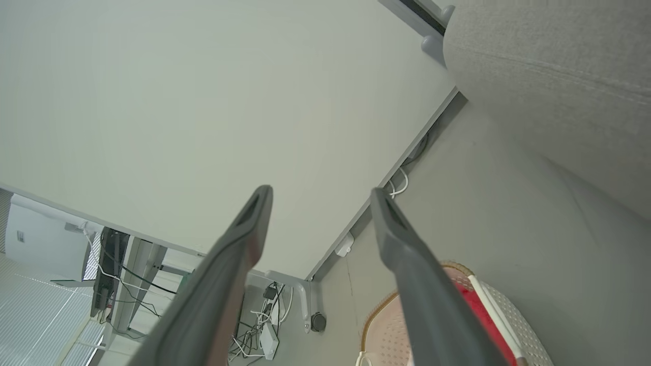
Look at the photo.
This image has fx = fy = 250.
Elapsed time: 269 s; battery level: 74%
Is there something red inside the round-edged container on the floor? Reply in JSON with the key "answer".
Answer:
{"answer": "yes"}
Tell me the depth offset from the spot at (549, 61) to the basket at (386, 326).
Answer:
32.7 centimeters
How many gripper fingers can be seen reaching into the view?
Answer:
Two
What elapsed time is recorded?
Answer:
269 s
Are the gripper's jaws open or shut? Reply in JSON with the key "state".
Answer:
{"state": "open"}
What's the distance to point (214, 169) from the camera position?
Answer:
75.4 centimeters
